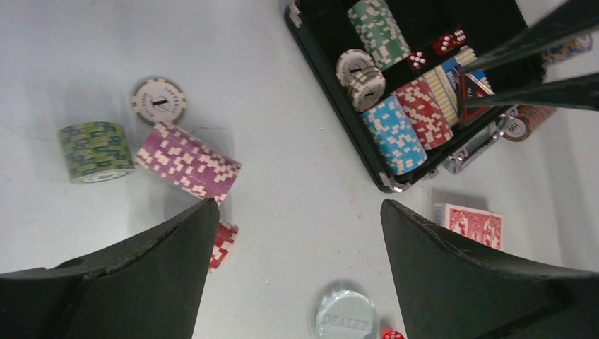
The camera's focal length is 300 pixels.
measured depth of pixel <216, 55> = 27.2 centimetres
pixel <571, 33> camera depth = 14.7 centimetres
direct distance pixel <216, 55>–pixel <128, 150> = 11.5 centimetres
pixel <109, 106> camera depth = 23.6 centimetres
